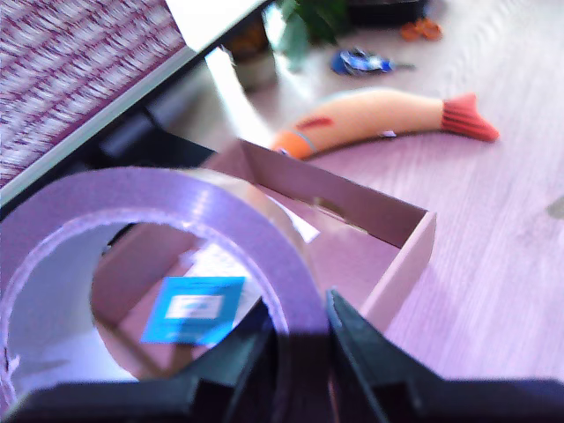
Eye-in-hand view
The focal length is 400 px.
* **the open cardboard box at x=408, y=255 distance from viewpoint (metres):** 0.268
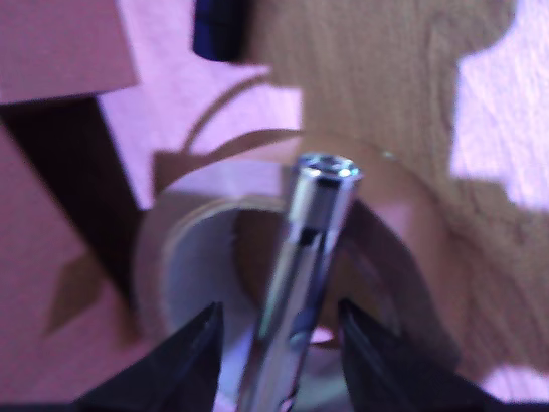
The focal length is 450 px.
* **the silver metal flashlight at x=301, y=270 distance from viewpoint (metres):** 0.114
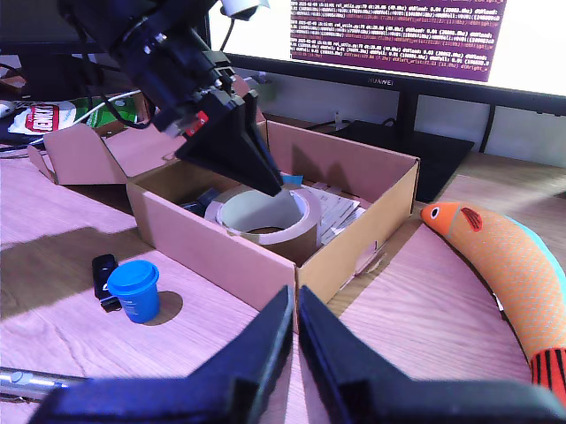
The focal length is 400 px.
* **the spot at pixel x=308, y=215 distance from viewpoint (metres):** 0.353
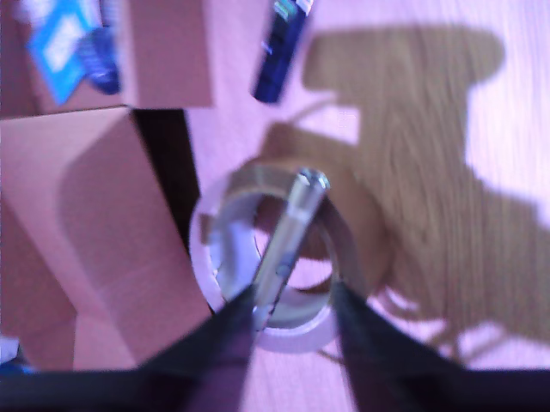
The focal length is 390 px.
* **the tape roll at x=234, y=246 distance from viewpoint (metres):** 0.239
